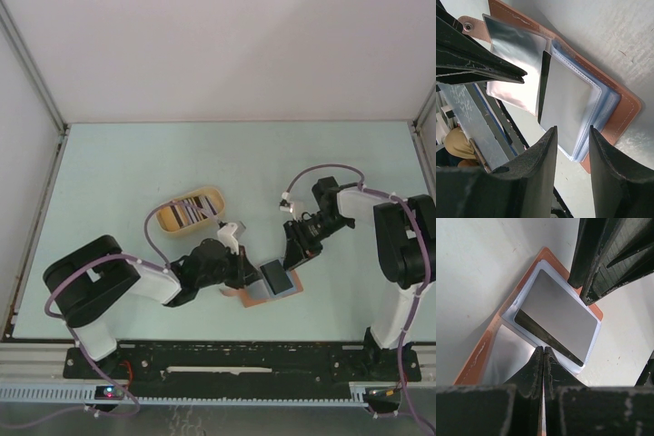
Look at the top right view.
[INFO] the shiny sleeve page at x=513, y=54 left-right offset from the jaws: Left 6 cm.
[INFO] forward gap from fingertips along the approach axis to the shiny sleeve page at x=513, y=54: 7 cm.
